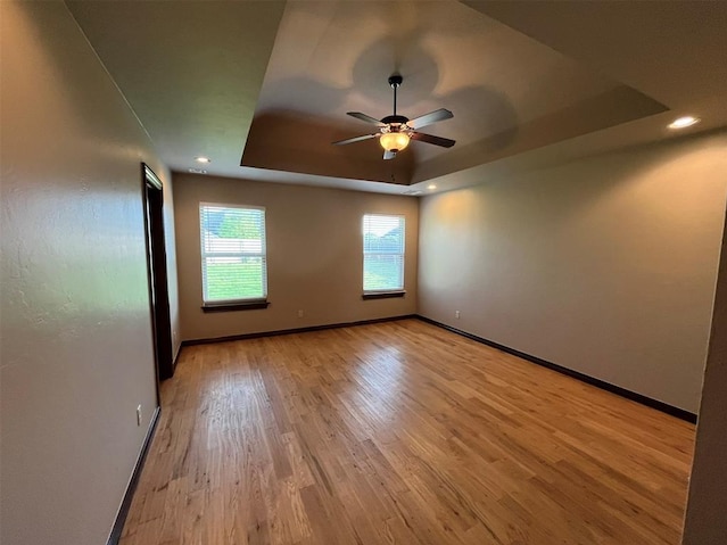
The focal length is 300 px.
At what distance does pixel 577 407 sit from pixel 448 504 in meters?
1.78

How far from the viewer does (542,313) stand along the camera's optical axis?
3690 millimetres

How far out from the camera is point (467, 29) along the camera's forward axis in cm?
205

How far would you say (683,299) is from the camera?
2.60 m

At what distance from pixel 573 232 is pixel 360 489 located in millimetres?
3308

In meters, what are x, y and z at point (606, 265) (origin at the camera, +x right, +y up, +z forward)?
(2.48, 0.07, 3.08)

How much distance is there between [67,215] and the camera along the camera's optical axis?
1.18m

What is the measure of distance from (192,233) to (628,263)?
505 cm

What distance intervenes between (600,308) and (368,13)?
3.40 metres

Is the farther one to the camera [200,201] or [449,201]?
[449,201]

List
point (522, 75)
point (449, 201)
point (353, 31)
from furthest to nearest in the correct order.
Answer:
point (449, 201) → point (522, 75) → point (353, 31)

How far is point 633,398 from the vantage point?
2889 mm

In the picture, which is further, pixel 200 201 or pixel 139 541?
pixel 200 201

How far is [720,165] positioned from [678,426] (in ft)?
6.93

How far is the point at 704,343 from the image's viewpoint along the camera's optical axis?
8.35ft

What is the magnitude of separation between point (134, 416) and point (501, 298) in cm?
410

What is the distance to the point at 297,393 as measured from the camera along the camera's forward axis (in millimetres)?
2942

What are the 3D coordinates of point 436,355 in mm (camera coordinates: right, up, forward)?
(963, -1101, 3990)

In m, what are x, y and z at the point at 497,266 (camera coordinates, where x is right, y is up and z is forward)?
(1.88, 0.08, 4.23)

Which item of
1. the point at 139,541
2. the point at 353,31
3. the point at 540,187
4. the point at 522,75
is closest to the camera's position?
the point at 139,541

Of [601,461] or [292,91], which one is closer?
[601,461]

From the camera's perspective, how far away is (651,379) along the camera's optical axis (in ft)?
9.13

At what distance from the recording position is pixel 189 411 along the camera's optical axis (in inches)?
102
